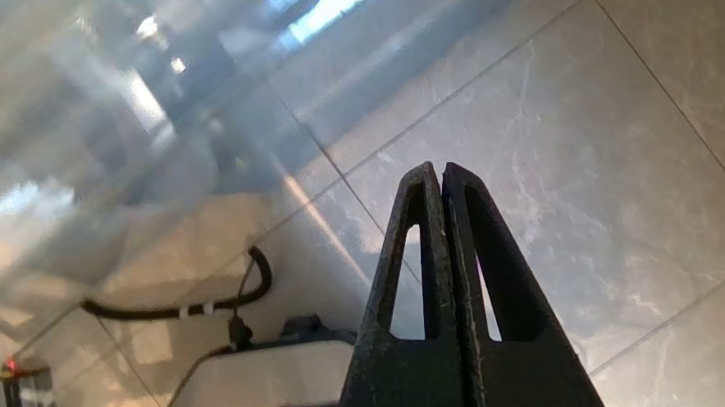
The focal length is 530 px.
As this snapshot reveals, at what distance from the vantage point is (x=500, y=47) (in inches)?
36.09

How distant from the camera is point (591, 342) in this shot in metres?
0.996

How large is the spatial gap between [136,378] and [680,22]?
1.258 meters

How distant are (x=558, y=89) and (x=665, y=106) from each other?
0.187 m

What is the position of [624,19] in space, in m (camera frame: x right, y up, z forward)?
(0.455, 0.321, 0.882)

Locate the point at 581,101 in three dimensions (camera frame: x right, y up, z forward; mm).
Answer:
(387, 180, 911)

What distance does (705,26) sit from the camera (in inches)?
33.89

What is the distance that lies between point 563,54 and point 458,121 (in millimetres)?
217

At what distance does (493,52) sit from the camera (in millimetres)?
919

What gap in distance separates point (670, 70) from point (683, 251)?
1.090 ft

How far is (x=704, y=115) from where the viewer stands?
0.876 metres

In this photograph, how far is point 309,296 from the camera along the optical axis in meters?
1.062

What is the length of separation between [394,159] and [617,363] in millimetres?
590

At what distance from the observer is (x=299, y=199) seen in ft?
3.366

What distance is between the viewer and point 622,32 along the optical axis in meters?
0.885

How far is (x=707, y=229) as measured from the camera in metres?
0.915

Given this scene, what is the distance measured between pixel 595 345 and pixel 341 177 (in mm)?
588

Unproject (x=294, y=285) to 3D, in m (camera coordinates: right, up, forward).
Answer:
(-0.134, -0.163, 1.061)
